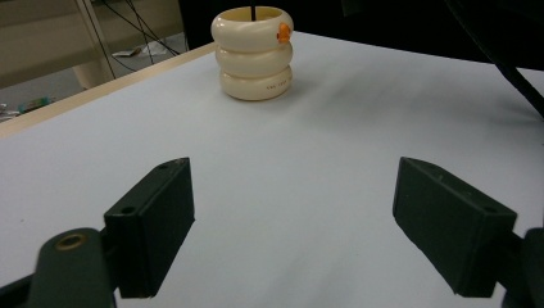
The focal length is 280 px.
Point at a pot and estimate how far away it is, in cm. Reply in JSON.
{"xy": [252, 54], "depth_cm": 33.2}
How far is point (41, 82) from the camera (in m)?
1.794
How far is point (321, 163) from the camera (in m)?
0.280
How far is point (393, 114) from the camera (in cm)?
34.6
